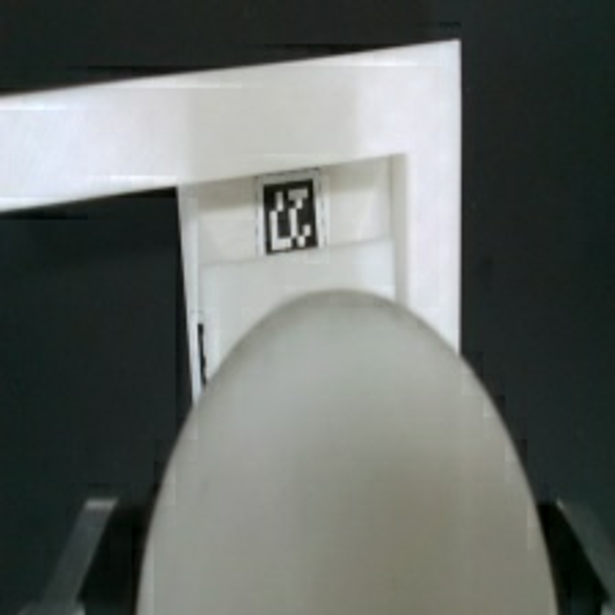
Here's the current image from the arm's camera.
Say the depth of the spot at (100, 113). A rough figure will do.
Roughly 15 cm.

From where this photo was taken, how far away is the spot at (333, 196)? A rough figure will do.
18 cm.

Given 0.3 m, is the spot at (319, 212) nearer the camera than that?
Yes

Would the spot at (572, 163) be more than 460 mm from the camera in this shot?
No

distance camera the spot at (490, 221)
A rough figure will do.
That's 20 cm.

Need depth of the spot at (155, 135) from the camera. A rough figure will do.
Close to 15 cm.

